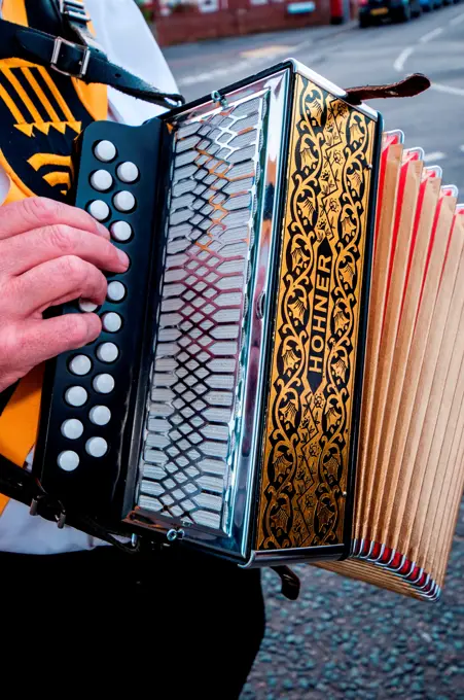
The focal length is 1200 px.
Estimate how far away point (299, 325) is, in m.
0.708
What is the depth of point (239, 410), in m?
0.688
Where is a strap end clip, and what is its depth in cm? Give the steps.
Position in the image: (79, 62)
Endpoints: (54, 45), (86, 70)
Size in pixels = √((86 - 54)² + (70 - 45)²) = 41 px
Actual size ≈ 2.5 cm
Depth = focal length · actual size / size in pixels = 1200 · 2.5 / 41 = 73.2 cm
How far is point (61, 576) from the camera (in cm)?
76.5
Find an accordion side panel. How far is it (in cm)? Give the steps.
Position in the image: (317, 322)
Endpoints: (300, 545), (333, 96)
Size in pixels = √((333 - 300)² + (545 - 96)²) = 450 px
Actual size ≈ 27.0 cm
Depth = focal length · actual size / size in pixels = 1200 · 27.0 / 450 = 72.0 cm
